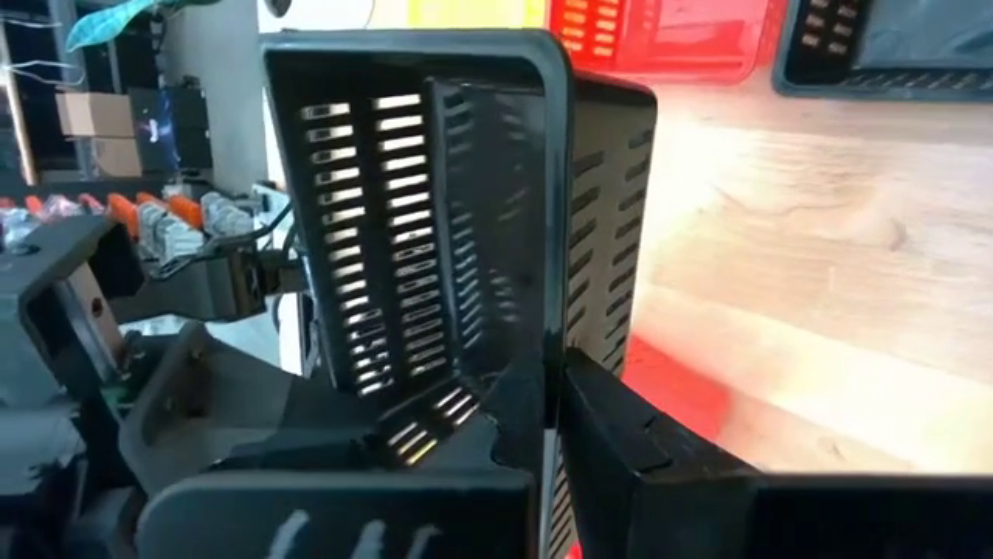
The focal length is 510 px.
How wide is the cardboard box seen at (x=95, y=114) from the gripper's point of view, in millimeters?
roughly 240 millimeters

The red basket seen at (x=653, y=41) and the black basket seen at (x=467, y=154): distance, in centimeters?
roughly 16.1 centimeters

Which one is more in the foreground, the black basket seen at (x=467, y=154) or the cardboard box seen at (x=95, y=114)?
the black basket

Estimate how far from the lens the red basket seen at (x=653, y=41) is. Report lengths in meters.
roughly 0.273 meters

